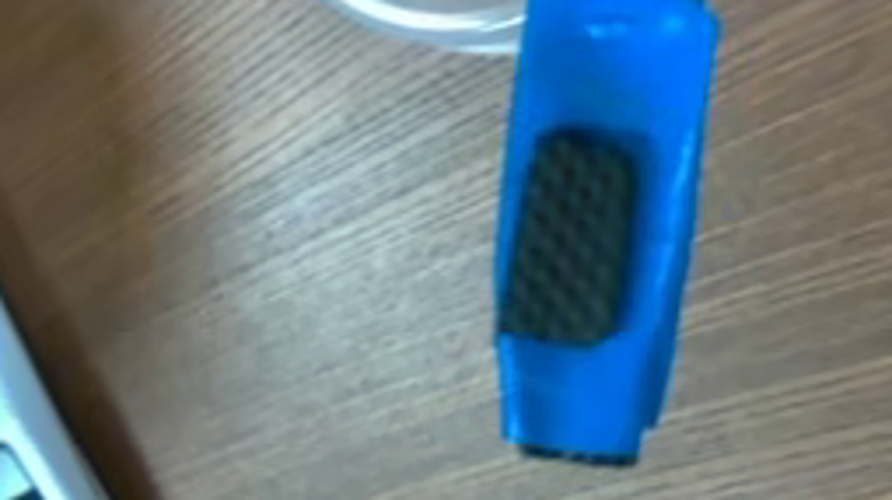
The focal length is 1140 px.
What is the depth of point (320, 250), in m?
0.272
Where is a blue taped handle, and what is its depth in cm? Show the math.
Pixel: (624, 33)
Edges: (513, 115), (700, 137)
Size in pixels = sqrt((700 - 513)**2 + (137 - 115)**2) = 188 px
True size ~ 2.4 cm
Depth = focal length * true size / size in pixels = 1140 * 2.4 / 188 = 14.6 cm
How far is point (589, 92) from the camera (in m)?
0.139
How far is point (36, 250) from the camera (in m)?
0.313
